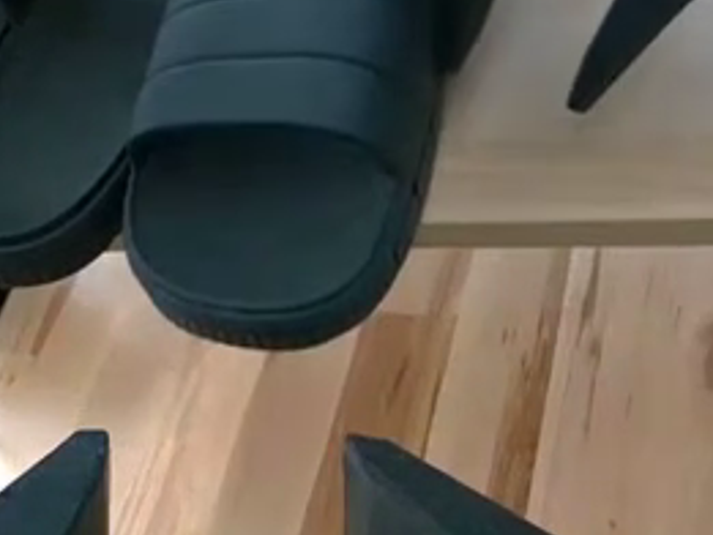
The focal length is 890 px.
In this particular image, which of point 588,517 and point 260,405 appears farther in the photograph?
point 260,405

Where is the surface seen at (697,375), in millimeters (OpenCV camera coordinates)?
(135, 45, 395)

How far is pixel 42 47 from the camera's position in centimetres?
34.3

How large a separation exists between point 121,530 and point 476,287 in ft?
0.671

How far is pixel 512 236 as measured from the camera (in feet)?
0.893

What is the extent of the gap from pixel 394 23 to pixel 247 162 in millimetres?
56

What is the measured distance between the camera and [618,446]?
1.252 feet

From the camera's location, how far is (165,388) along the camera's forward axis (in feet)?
1.457

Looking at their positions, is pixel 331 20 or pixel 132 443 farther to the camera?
pixel 132 443

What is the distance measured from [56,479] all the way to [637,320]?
14.37 inches

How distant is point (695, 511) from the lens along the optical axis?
0.360m

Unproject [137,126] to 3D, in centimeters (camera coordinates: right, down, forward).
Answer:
(-6.6, -4.3, 26.5)

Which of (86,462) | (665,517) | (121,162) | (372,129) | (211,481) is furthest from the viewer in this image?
(211,481)

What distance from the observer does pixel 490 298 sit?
1.442 ft

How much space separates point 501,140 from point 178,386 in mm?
225

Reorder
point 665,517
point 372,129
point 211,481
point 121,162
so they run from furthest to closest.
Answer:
point 211,481, point 665,517, point 121,162, point 372,129

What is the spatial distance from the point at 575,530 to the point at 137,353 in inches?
9.03

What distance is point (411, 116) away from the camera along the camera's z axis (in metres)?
0.259

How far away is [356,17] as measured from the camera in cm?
25.4

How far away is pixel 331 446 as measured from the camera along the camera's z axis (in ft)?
1.330

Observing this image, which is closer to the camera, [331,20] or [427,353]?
[331,20]

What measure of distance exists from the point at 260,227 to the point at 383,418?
0.182 m

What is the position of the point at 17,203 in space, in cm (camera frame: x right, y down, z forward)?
(-11.3, -2.2, 28.4)
